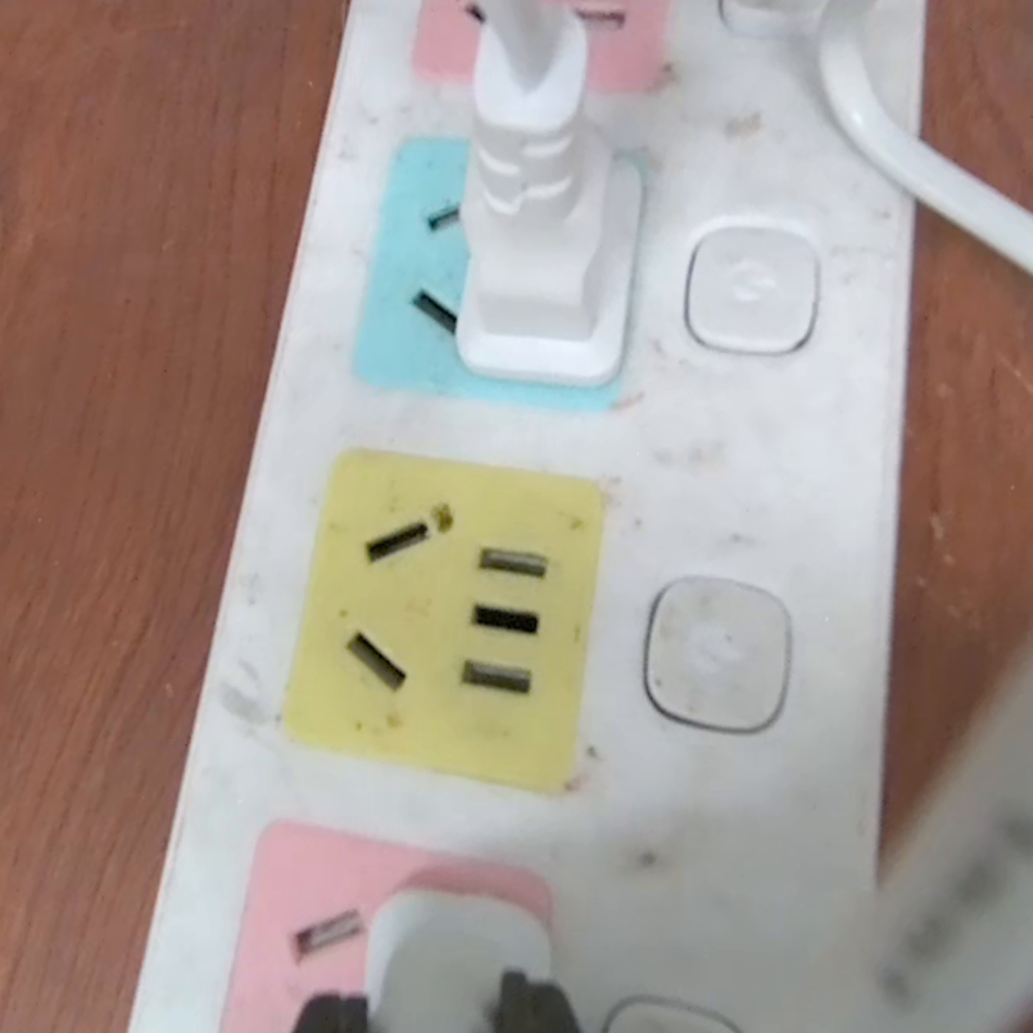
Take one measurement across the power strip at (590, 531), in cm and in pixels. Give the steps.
Actual size ≈ 7.8 cm
Endpoints: (254, 458), (890, 597)
Size in the image = √((890 - 254)² + (597 - 458)²) = 651 px
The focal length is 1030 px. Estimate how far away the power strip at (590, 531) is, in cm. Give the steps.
Depth = focal length · actual size / size in the image = 1030 · 7.8 / 651 = 12.3 cm
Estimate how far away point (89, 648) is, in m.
0.157
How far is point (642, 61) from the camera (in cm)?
13.9
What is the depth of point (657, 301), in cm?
13.1
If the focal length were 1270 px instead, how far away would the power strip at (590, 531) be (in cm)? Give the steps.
Depth = focal length · actual size / size in the image = 1270 · 7.8 / 651 = 15.2 cm
